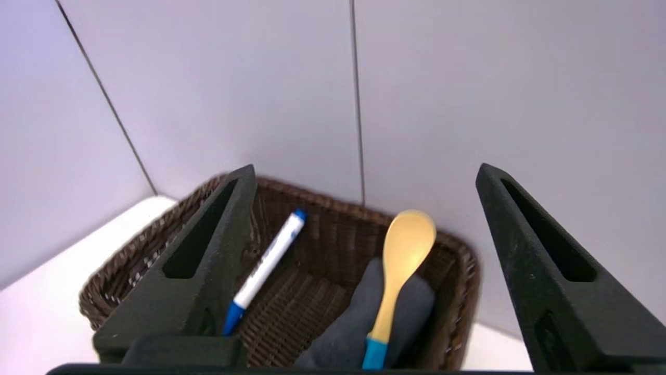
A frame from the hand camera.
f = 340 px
The surface at (29, 61) appears at a camera distance of 394 millimetres.
As for the surface at (451, 102) and the surface at (634, 76), the farther away is the surface at (451, 102).
When the surface at (347, 27) and the surface at (355, 150) are compared by distance to the camera, the closer is the surface at (347, 27).
